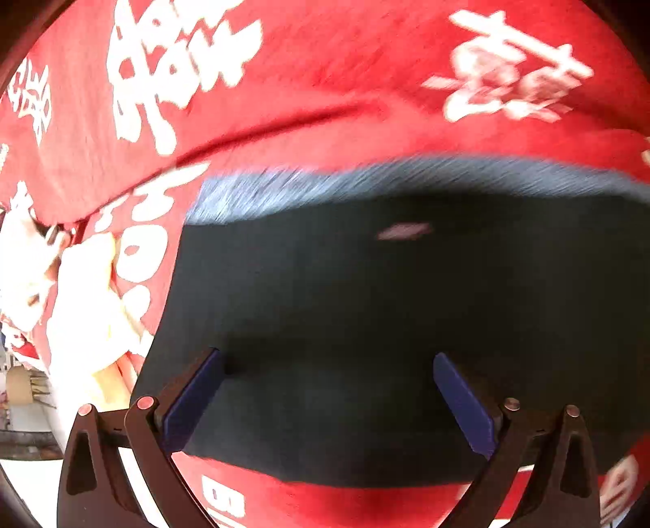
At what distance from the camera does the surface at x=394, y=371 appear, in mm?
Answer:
108mm.
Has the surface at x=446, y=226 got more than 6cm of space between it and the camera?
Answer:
Yes.
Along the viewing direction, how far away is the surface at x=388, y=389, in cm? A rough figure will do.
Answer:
11cm.
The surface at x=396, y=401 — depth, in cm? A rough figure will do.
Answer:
10cm.
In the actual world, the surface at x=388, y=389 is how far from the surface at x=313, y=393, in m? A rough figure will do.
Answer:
0.04m.
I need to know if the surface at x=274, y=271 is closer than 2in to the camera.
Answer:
No.
